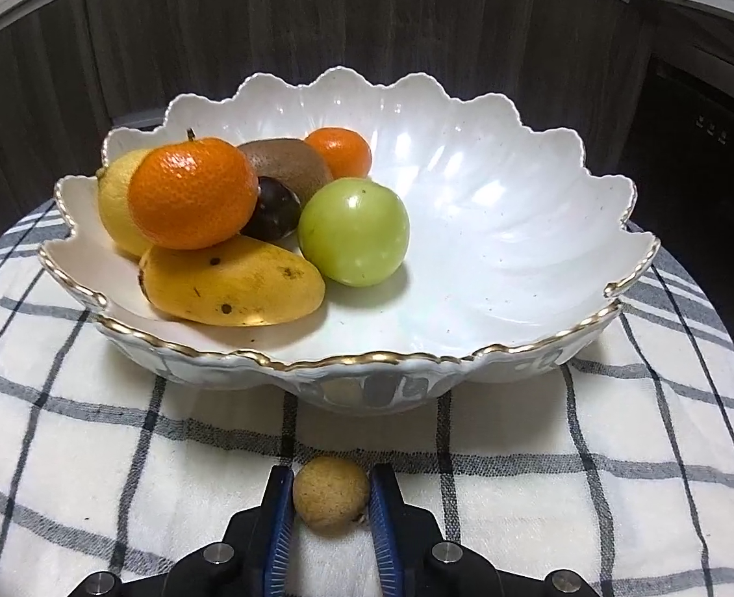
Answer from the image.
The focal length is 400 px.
Question: Camera-to-surface at (512, 471) range, in m?
Answer: 0.13 metres

Question: How far back from the lens is the surface at (222, 588), in m?
Answer: 0.06 metres

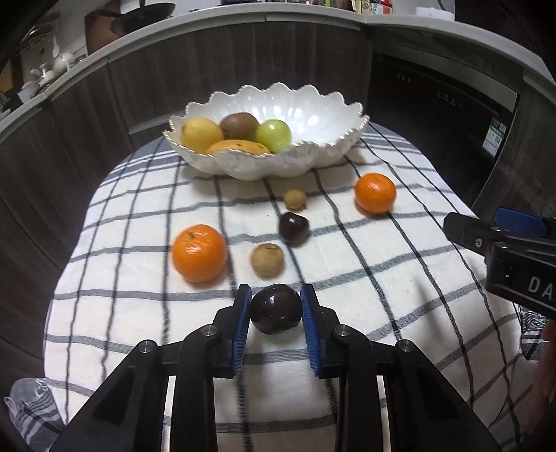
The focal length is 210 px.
Question: Camera-to-surface at (296, 286) range, in m?
Answer: 0.17 metres

Question: How far back from the lens is the surface at (331, 290), in m?
Answer: 0.16 metres

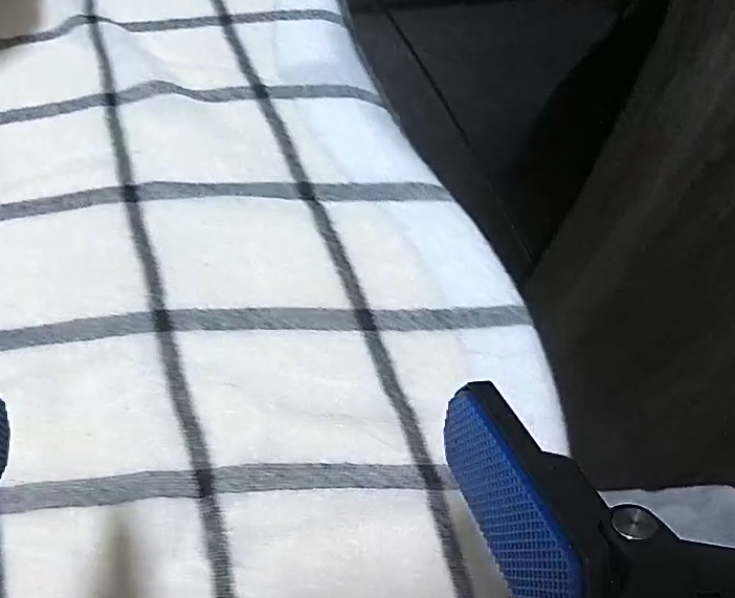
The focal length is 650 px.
Question: Camera-to-surface at (95, 155) range, in m?
Answer: 0.22 metres

Question: How far back from the lens is the surface at (292, 533), in m?
Answer: 0.17 metres

